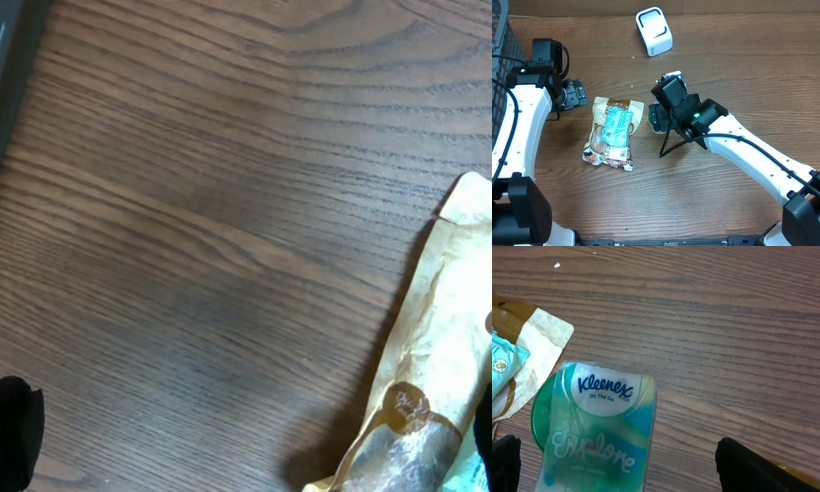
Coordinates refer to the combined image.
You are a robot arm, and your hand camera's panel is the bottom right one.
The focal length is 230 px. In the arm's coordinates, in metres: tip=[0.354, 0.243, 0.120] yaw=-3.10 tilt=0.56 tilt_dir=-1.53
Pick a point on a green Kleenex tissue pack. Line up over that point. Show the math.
Green Kleenex tissue pack: pixel (594, 425)
Where the gripper would land: (623, 441)
Gap right in the image ≈ -0.014 m
Gap up in the image ≈ 0.008 m
Image right, in the arm's axes = (cos(yaw), sin(yaw)) = (cos(-3.10), sin(-3.10)) = (-0.999, -0.042)
Image up, in the arm's axes = (-sin(yaw), cos(yaw)) = (0.042, -0.999)
Move = gap right * image right + gap up * image up = -0.014 * (-0.999, -0.042) + 0.008 * (0.042, -0.999) = (0.014, -0.007) m
New position = tip + move = (0.354, 0.243) + (0.014, -0.007) = (0.368, 0.236) m
Distance to move = sqrt(0.014^2 + (-0.007)^2) = 0.016 m
Lined up before moving (within 0.02 m)? 0.016 < 0.02, so yes
